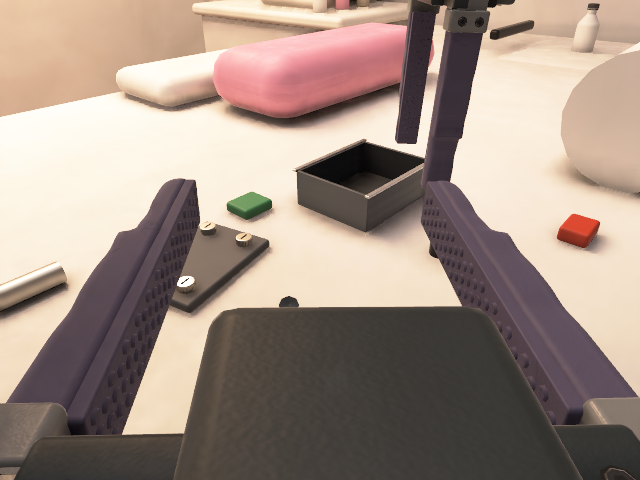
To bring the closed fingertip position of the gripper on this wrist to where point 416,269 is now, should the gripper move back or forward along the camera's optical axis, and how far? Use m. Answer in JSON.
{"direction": "forward", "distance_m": 0.310}

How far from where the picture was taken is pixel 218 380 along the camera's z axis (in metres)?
0.04

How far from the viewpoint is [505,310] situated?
104 mm

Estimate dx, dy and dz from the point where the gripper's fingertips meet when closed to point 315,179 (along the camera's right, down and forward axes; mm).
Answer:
(-3, -59, 392)

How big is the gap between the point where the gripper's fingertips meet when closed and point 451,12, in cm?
15.6

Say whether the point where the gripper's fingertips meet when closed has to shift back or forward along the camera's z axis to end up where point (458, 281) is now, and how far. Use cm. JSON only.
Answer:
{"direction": "back", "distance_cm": 3.4}

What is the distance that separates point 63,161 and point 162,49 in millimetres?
2510

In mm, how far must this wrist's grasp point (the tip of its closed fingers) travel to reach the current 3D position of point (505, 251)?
70

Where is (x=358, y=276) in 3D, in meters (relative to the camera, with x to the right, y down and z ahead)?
(0.039, 0.037, 0.469)

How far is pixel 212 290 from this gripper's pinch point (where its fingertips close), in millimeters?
297

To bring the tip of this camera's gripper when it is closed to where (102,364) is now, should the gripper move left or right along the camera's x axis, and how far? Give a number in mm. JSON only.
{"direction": "left", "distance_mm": 37}

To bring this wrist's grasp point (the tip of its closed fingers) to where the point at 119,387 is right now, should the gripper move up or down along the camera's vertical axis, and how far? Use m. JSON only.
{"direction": "down", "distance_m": 0.043}

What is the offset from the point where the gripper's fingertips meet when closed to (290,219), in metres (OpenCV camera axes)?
(-0.033, -0.011, 0.401)

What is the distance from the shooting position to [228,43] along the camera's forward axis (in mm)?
2196

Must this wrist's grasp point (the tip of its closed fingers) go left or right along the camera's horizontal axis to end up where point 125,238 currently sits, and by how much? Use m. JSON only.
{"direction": "left", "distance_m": 0.049}

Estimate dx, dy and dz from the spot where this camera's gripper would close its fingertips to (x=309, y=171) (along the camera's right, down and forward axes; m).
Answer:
(-0.011, -0.073, 0.423)

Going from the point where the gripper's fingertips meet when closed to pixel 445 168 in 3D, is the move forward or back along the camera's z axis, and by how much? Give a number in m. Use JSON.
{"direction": "forward", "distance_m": 0.135}

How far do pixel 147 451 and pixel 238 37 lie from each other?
90.98 inches

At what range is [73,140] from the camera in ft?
2.67

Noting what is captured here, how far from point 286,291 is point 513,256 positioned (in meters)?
0.34
